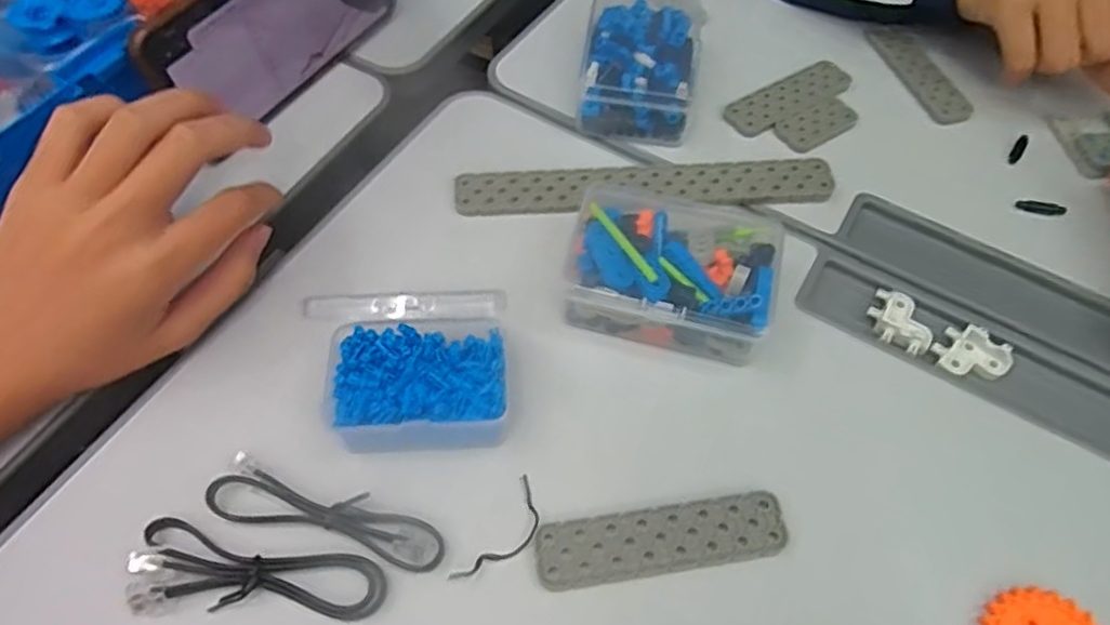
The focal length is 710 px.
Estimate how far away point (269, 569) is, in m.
0.260
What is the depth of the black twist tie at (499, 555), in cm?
28.1
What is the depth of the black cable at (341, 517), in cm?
28.0
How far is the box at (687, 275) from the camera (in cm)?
33.6
